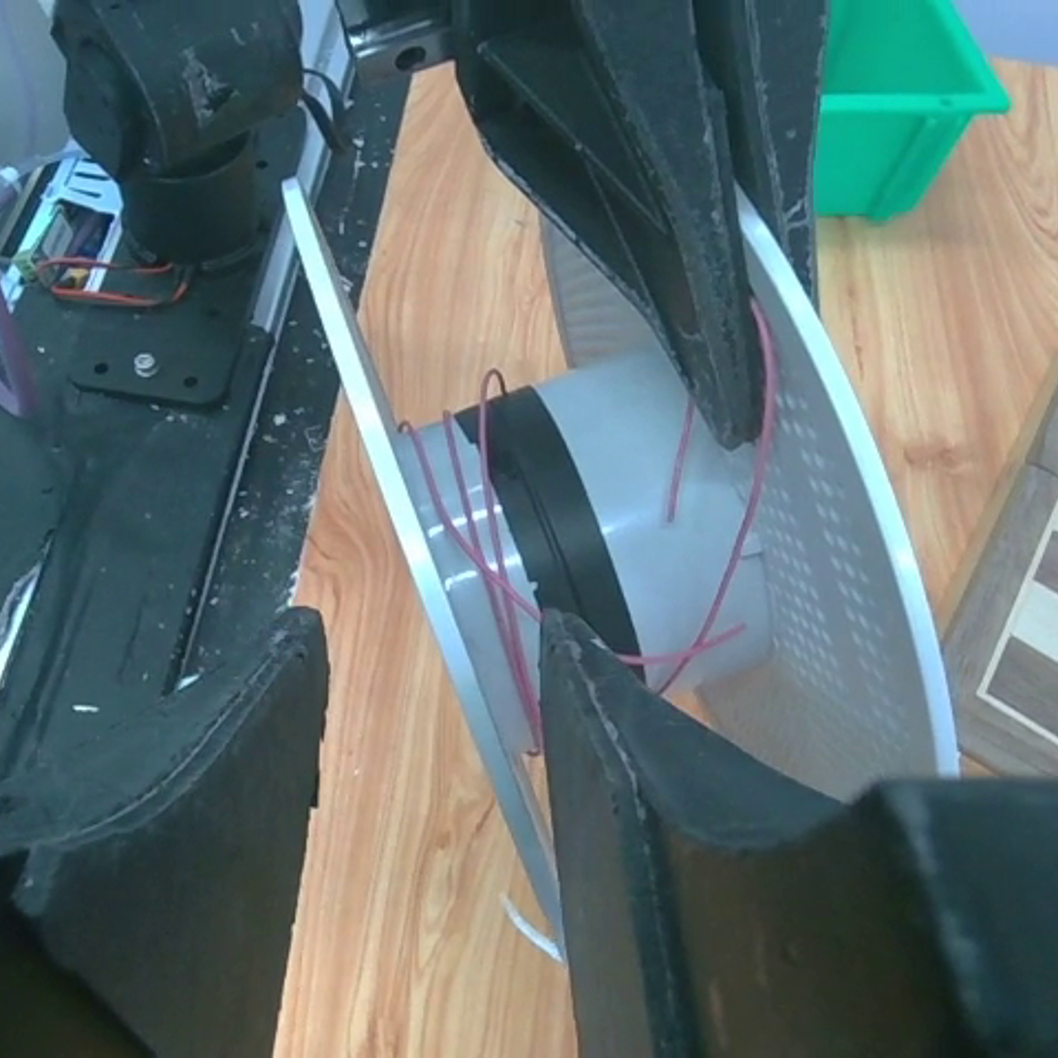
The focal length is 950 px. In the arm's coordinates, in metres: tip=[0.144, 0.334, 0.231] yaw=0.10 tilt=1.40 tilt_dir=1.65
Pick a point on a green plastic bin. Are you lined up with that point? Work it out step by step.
Green plastic bin: at (929, 104)
Where the gripper would land if lowered vertically: (382, 878)
Error right in the picture ≈ 0.240 m
Error up in the picture ≈ 0.339 m
Picture right, in the arm's axes = (cos(yaw), sin(yaw)) = (cos(0.10), sin(0.10)) = (0.995, 0.100)
Picture up, in the arm's axes = (-sin(yaw), cos(yaw)) = (-0.100, 0.995)
Move = error right * picture right + error up * picture up = 0.240 * (0.995, 0.100) + 0.339 * (-0.100, 0.995) = (0.205, 0.361) m
Target = tip + move = (0.144, 0.334) + (0.205, 0.361) = (0.349, 0.695) m
Distance to move = sqrt(0.205^2 + 0.361^2) = 0.415 m
Lined up (within 0.02 m)? 0.415 >= 0.02, so no
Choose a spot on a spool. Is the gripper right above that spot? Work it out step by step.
Spool: at (818, 688)
Where the gripper would land if lowered vertically: (382, 878)
Error right in the picture ≈ 0.075 m
Error up in the picture ≈ 0.004 m
Picture right, in the arm's axes = (cos(yaw), sin(yaw)) = (cos(0.10), sin(0.10)) = (0.995, 0.100)
Picture up, in the arm's axes = (-sin(yaw), cos(yaw)) = (-0.100, 0.995)
Move = error right * picture right + error up * picture up = 0.075 * (0.995, 0.100) + 0.004 * (-0.100, 0.995) = (0.074, 0.011) m
Target = tip + move = (0.144, 0.334) + (0.074, 0.011) = (0.218, 0.345) m
Distance to move = sqrt(0.074^2 + 0.011^2) = 0.075 m
Lined up (within 0.02 m)? 0.075 >= 0.02, so no
